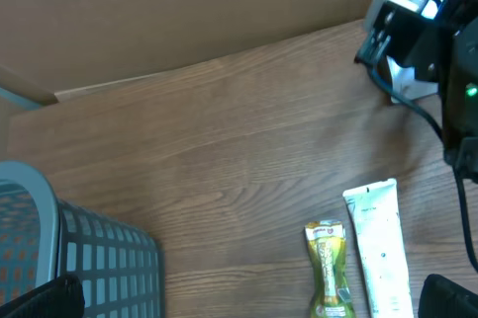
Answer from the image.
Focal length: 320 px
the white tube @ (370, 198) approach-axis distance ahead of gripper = 12.4 in.
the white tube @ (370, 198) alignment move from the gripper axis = 6.8 in right; 5.9 in down.
